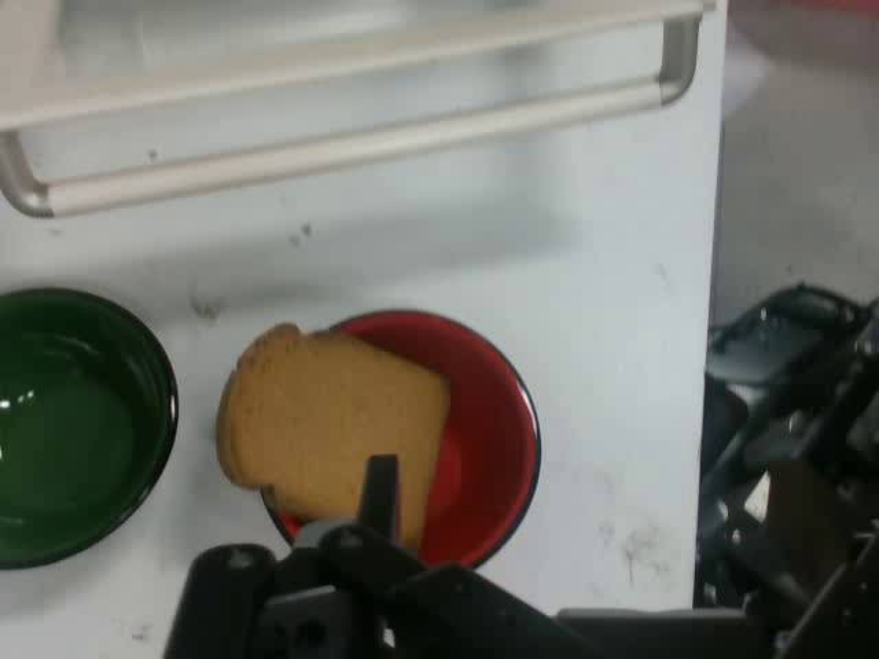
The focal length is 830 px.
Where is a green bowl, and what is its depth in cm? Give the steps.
Position in the image: (74, 427)
Edge pixels: (89, 294), (89, 547)
Size in pixels = 547 - 294 = 253 px
Actual size ≈ 14.5 cm
Distance = focal length * actual size / size in pixels = 830 * 14.5 / 253 = 47.6 cm
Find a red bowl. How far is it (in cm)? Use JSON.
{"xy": [488, 446], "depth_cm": 51.9}
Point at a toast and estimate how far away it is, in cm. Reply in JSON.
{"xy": [331, 438], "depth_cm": 46.5}
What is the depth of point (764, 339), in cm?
102.0
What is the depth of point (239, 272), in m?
0.563
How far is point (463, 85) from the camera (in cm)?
62.1
